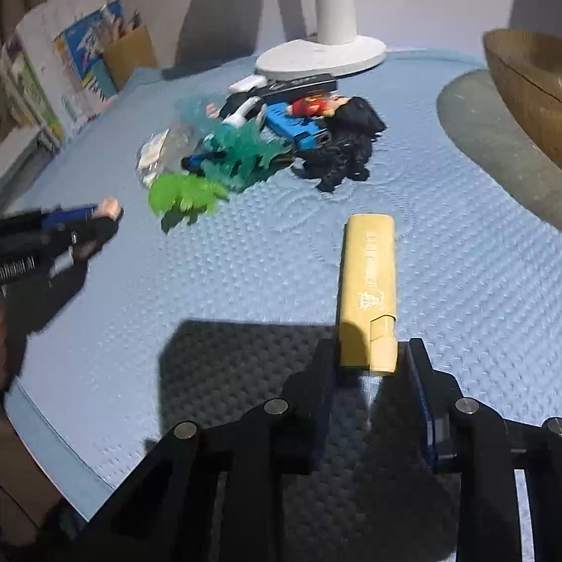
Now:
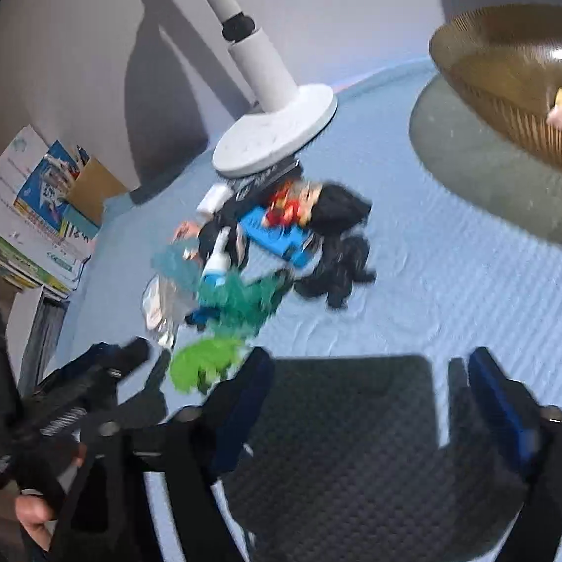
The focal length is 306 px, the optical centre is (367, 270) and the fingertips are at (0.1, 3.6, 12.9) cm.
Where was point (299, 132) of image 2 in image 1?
[344, 64]
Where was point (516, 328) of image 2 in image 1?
[477, 255]
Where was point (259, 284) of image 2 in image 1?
[267, 143]
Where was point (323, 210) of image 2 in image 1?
[346, 112]
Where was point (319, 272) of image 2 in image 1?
[323, 150]
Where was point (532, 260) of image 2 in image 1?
[507, 214]
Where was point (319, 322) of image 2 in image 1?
[304, 196]
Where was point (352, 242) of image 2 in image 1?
[361, 140]
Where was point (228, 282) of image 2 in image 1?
[241, 129]
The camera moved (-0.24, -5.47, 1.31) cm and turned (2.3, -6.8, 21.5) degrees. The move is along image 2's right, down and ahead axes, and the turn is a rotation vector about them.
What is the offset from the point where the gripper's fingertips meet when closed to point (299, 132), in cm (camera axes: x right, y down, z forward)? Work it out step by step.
Match in image 1: (344, 64)
Lens distortion: too large to triangulate
Estimated depth ~ 26.0 cm
Right of the camera ~ -6.3 cm
Down from the camera ~ -12.9 cm
Offset = (right, down, depth) - fingertips = (-6.3, -12.9, 26.0) - (0.1, 3.6, 12.9) = (-6.4, -16.5, 13.1) cm
If I closed now, would that point be between the fingertips? no
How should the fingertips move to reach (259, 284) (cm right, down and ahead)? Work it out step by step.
Match in image 1: (267, 143)
Lens distortion: too large to triangulate
Estimated depth ~ 16.4 cm
Right of the camera ~ -6.0 cm
Down from the camera ~ 0.8 cm
Offset = (right, down, depth) - fingertips = (-6.0, 0.8, 16.4) - (0.1, 3.6, 12.9) = (-6.1, -2.8, 3.5) cm
If I closed now, would that point be between the fingertips? no
